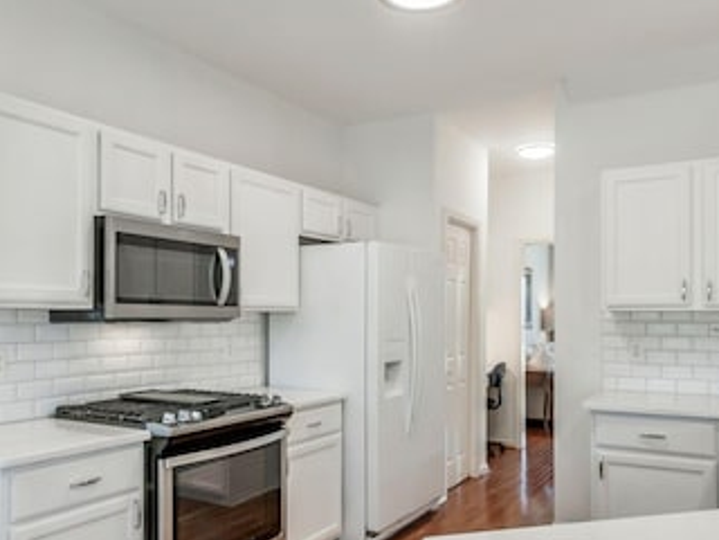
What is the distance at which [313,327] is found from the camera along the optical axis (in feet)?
12.9

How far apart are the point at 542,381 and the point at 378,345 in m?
4.41

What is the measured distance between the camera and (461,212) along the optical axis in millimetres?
5107

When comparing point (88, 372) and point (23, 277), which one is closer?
point (23, 277)

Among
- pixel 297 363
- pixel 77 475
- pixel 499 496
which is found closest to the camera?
pixel 77 475

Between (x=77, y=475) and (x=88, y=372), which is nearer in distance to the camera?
(x=77, y=475)

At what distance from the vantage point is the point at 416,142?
479 cm

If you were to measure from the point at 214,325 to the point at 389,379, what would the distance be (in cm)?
105

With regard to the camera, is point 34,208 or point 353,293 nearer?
point 34,208

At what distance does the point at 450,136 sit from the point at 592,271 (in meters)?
1.64

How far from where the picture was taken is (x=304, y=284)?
3.97 metres

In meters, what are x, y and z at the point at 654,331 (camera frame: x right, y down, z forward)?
(1.60, 0.34, 3.65)

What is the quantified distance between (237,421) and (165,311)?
0.57 meters

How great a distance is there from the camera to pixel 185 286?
3.02 meters

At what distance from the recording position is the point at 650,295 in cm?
333

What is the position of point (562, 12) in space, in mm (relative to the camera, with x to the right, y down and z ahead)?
(941, -1183, 3231)

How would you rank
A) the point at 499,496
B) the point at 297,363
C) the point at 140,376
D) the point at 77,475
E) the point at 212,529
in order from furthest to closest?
the point at 499,496
the point at 297,363
the point at 140,376
the point at 212,529
the point at 77,475

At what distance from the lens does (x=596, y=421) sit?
10.3ft

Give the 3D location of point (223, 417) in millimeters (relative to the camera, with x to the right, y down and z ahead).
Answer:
(-551, 600, 2701)

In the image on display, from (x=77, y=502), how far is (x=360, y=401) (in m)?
1.78

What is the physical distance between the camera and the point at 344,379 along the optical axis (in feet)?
12.4

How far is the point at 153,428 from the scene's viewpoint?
2.45m

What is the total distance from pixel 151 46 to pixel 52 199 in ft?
4.14
